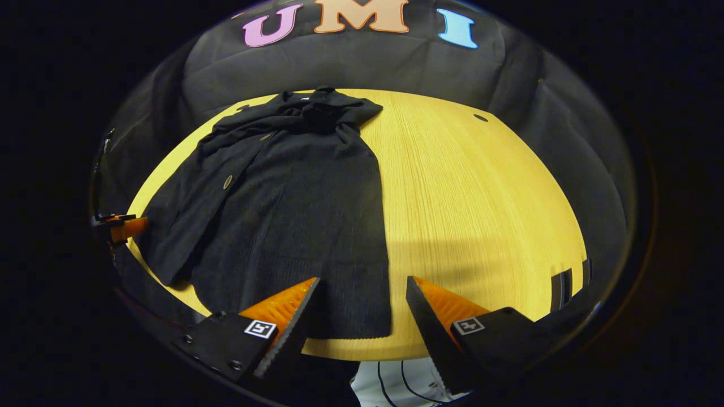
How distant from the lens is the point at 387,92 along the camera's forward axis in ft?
1.641

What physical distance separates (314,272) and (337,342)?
2.71 inches

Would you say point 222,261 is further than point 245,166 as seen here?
No

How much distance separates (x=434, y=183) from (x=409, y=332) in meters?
0.189

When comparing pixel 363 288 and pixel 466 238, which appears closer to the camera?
pixel 363 288

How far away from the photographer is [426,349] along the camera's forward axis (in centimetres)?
10.8

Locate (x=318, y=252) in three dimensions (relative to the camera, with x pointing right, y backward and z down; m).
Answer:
(-0.034, -0.154, 0.030)

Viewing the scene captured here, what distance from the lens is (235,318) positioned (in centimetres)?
6.8

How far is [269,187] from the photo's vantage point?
190 millimetres

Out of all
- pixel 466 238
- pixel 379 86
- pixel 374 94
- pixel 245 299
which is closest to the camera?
pixel 245 299

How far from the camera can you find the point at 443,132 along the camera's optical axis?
316 millimetres

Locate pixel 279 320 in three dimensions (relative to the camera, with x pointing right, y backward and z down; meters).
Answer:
(-0.043, -0.082, 0.062)

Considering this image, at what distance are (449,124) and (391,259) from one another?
0.409 m

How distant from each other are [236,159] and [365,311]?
271mm

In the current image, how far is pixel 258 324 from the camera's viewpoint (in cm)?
6.8

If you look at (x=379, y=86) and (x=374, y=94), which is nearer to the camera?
(x=374, y=94)

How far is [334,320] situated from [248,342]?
81mm

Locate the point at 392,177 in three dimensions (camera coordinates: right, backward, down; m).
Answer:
(0.042, -0.216, -0.060)

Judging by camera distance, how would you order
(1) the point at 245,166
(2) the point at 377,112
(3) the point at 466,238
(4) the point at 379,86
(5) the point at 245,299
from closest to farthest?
(5) the point at 245,299, (3) the point at 466,238, (1) the point at 245,166, (2) the point at 377,112, (4) the point at 379,86

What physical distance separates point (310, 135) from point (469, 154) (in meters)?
0.273

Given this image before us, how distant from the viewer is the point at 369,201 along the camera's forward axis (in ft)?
0.616

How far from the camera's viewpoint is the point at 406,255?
0.157 meters

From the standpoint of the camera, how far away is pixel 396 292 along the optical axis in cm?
13.8
